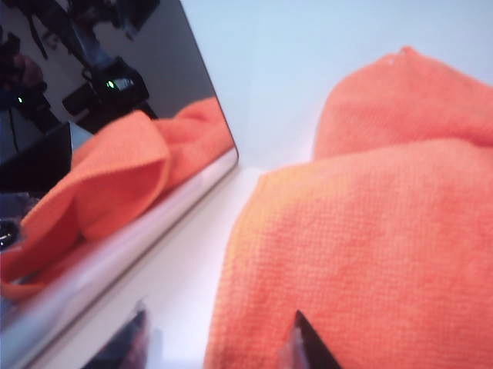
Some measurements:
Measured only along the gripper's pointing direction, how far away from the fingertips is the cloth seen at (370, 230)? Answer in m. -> 0.026
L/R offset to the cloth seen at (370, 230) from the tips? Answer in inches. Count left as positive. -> -1.8
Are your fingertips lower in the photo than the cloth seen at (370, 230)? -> yes
